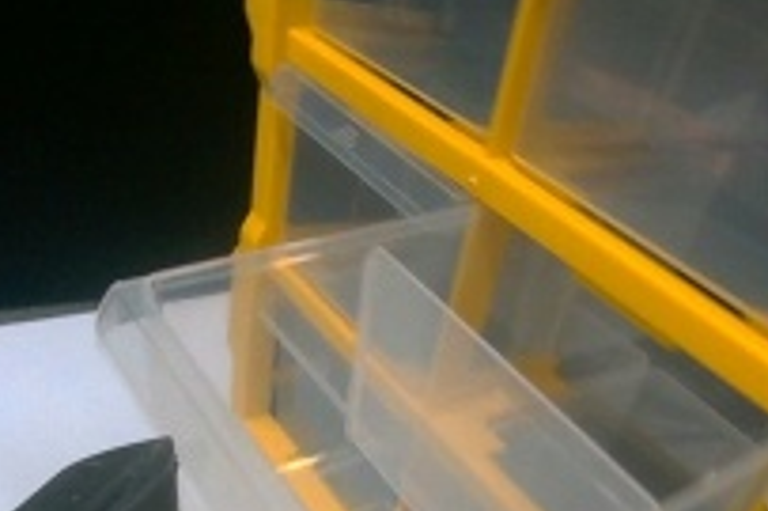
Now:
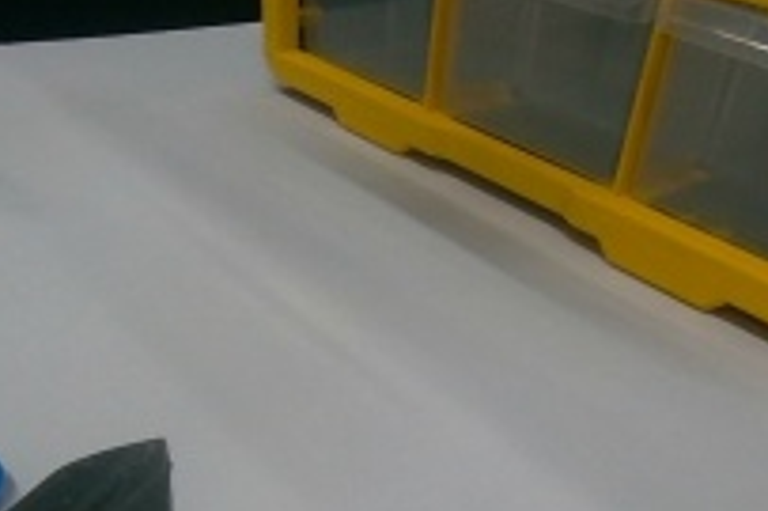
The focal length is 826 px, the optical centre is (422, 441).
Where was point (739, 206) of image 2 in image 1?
out of view
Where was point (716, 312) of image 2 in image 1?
out of view
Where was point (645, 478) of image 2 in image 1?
out of view
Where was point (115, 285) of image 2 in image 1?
out of view
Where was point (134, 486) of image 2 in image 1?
on the gripper
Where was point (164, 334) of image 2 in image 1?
out of view
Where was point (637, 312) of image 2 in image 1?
out of view
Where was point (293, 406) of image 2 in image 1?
out of view
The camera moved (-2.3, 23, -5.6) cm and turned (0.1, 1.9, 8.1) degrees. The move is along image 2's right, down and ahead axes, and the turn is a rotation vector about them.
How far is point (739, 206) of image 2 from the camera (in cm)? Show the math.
In image 1: out of view, so can't triangulate
Depth ≈ 31.5 cm
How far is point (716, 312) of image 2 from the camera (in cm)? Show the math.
In image 1: out of view, so can't triangulate
Depth ≈ 33.0 cm
